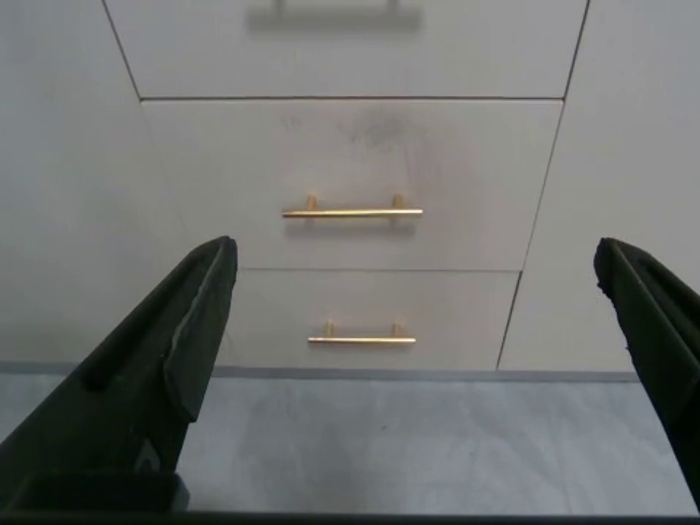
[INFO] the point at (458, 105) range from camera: 0.440 m.
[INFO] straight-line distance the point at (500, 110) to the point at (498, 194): 0.101 m.
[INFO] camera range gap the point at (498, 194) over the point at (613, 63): 0.111 m.
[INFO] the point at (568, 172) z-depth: 0.482 m.
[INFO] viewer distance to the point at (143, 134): 0.486 m.
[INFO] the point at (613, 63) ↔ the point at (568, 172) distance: 0.116 m.
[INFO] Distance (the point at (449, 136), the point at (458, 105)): 0.033 m.
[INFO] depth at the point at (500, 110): 0.438 m.
